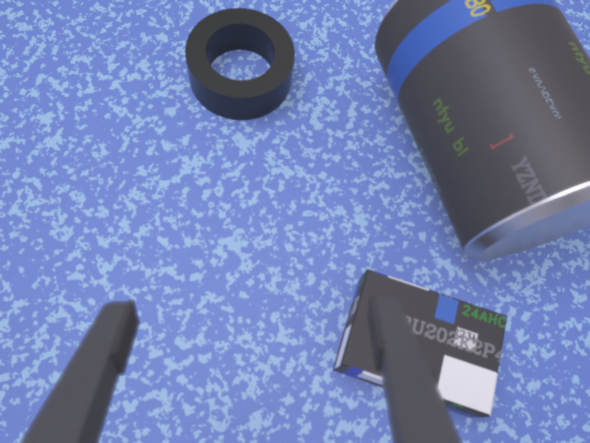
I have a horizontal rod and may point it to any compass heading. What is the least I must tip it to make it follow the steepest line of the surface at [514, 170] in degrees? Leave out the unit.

43

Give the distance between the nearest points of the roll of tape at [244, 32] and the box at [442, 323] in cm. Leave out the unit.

9

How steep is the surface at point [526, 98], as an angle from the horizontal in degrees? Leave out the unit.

20

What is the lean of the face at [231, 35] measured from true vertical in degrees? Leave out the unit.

0

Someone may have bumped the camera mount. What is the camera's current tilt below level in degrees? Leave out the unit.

68

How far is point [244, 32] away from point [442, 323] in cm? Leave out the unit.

16

